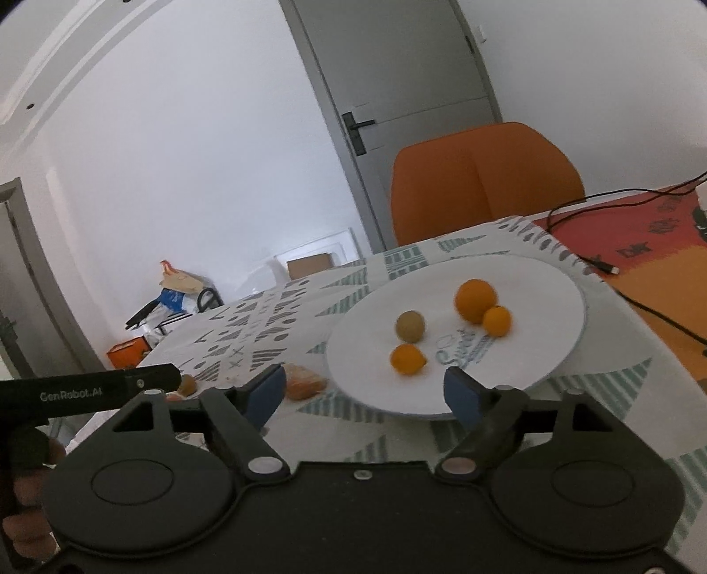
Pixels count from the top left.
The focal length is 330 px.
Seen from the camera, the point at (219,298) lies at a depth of 1.97m.
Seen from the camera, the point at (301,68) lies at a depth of 1.42m.
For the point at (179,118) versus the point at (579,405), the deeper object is the point at (179,118).
